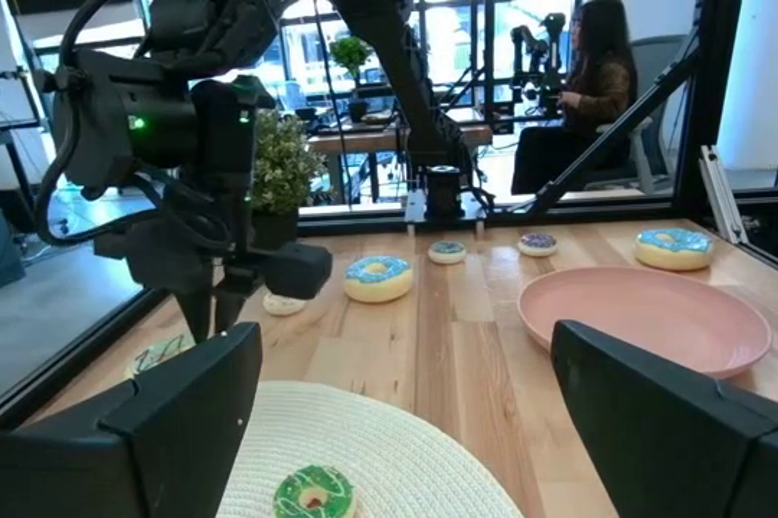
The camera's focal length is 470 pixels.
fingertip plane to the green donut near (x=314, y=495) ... 4.5 inches
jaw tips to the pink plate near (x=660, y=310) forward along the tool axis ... 11.9 inches
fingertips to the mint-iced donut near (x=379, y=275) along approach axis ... 15.7 inches
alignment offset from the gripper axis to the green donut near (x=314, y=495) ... left: 1.6 inches, down: 6.6 inches
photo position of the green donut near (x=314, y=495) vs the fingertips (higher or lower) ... lower
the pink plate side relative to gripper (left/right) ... right
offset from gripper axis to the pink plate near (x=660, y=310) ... right: 10.5 inches, down: 5.3 inches
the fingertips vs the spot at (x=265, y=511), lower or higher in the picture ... higher
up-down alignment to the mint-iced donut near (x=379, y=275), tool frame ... down: 5.4 inches
